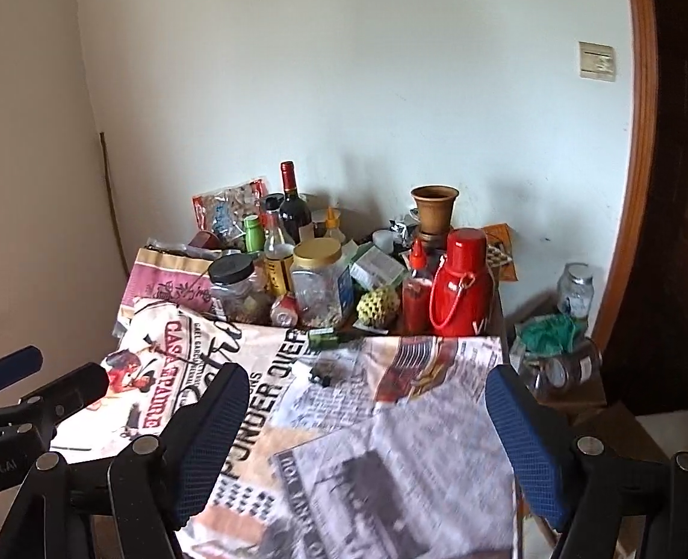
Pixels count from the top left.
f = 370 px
<question>Which one is deeper in the image, pixel (464, 530) or pixel (534, 201)? Format: JSON</question>
<answer>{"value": "pixel (534, 201)"}</answer>
<question>Which one is deeper in the image, pixel (430, 457) or pixel (360, 341)? Format: JSON</question>
<answer>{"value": "pixel (360, 341)"}</answer>
<question>Which one is deeper in the image, pixel (600, 280) or pixel (183, 319)? Format: JSON</question>
<answer>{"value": "pixel (600, 280)"}</answer>
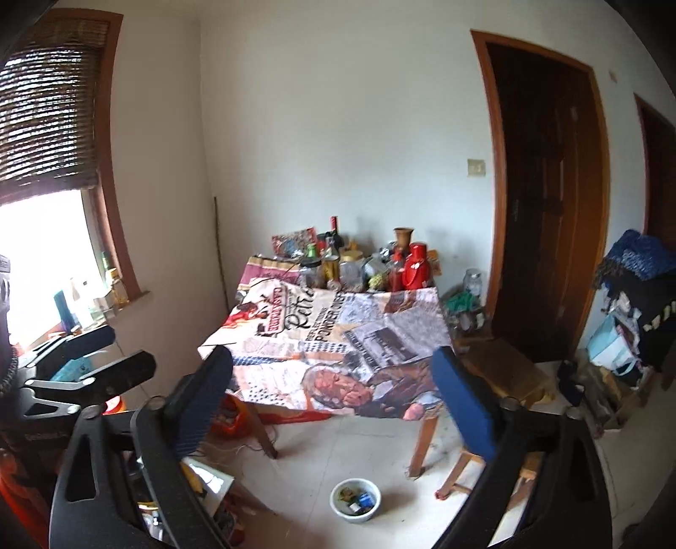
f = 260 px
<question>Which one is deeper in the image, pixel (314, 345) or pixel (361, 118)? Format: JSON</question>
<answer>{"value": "pixel (361, 118)"}</answer>
<question>Which one is deeper in the image, pixel (383, 361) or pixel (168, 156)? Format: JSON</question>
<answer>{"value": "pixel (168, 156)"}</answer>
<question>Which one is deeper in the image, pixel (434, 194) or pixel (362, 389)? Format: JSON</question>
<answer>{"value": "pixel (434, 194)"}</answer>
